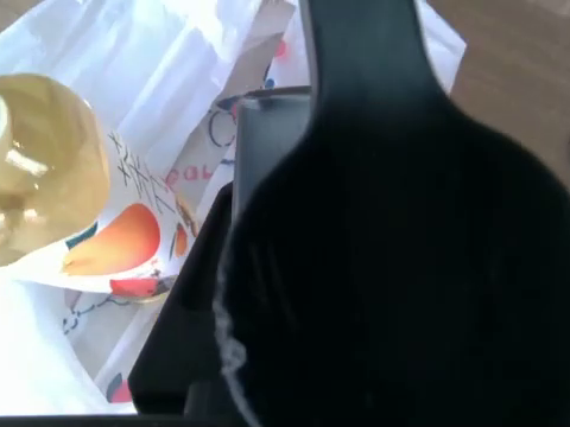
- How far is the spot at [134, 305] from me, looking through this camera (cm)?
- approx. 23.4 cm
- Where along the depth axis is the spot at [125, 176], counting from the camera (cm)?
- approx. 14.7 cm
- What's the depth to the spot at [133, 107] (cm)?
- approx. 25.4 cm
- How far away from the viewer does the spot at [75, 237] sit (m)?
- approx. 0.131 m
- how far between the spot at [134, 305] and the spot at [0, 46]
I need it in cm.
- approx. 17.7 cm
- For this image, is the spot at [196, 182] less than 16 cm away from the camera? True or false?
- false
